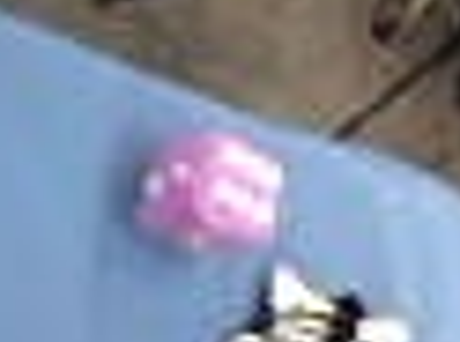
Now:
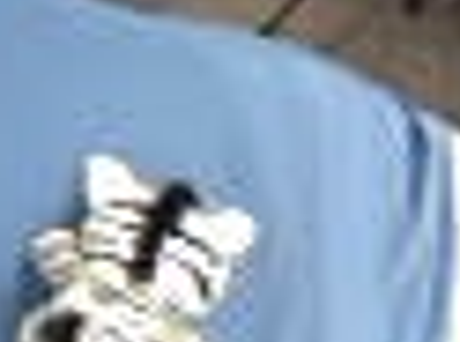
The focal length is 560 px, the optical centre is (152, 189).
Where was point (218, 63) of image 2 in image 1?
[365, 186]
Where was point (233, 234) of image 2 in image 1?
[395, 341]
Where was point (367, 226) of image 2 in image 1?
out of view
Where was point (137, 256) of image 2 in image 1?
out of view
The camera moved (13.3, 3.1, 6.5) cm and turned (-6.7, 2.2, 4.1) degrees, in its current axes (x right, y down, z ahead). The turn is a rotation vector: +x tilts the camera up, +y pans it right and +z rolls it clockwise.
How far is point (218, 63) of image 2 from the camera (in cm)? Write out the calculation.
Match in image 1: (365, 186)
Lens distortion: too large to triangulate
Depth by eye: about 48.2 cm
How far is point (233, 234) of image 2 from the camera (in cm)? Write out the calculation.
Match in image 1: (395, 341)
Lens distortion: too large to triangulate
Depth by eye: about 39.0 cm
